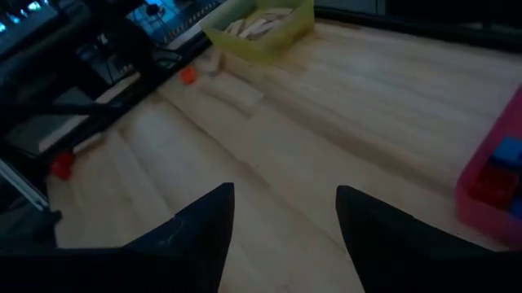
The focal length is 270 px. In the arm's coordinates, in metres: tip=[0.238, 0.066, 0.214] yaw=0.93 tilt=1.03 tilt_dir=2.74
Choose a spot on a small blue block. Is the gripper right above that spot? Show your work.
Small blue block: pixel (508, 151)
Spot straight below the gripper: (354, 283)
Error right in the image ≈ 0.184 m
Error up in the image ≈ 0.113 m
Image right, in the arm's axes = (cos(yaw), sin(yaw)) = (cos(0.93), sin(0.93)) = (0.598, 0.802)
Image up, in the arm's axes = (-sin(yaw), cos(yaw)) = (-0.802, 0.598)
Move = error right · image right + error up · image up = 0.184 · (0.598, 0.802) + 0.113 · (-0.802, 0.598) = (0.019, 0.215) m
Goal = tip + move = (0.238, 0.066) + (0.019, 0.215) = (0.257, 0.281) m
Distance to move = √(0.019² + 0.215²) = 0.216 m
Lined up (within 0.02 m)? 0.216 ≥ 0.02, so no
